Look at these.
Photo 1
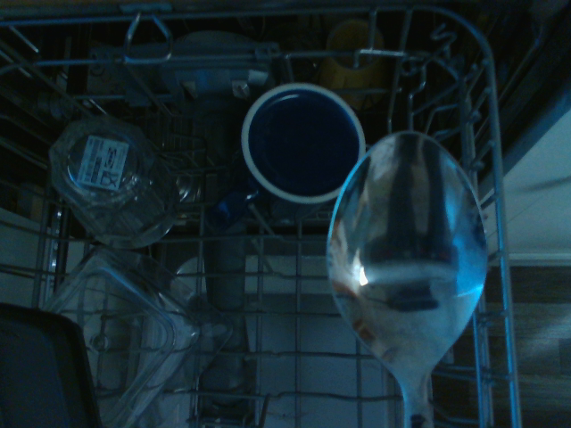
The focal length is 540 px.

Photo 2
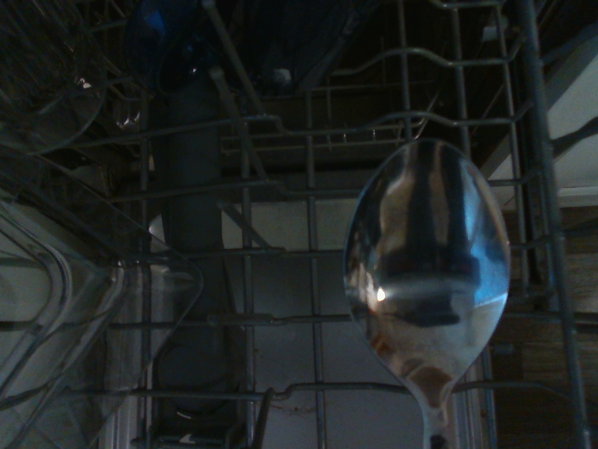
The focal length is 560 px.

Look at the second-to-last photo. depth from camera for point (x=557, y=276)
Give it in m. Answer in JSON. {"estimate_m": 0.698}
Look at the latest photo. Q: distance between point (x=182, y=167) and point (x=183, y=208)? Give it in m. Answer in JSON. {"estimate_m": 0.019}
